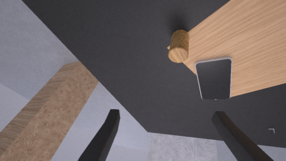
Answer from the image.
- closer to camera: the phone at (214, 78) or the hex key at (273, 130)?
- It's the phone.
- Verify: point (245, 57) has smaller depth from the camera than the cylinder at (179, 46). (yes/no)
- no
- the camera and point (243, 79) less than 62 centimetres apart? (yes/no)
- yes
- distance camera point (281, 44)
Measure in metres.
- I'd estimate 0.22 metres.
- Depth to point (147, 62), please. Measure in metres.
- About 0.34 metres from the camera.
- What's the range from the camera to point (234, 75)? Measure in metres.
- Roughly 0.30 metres.
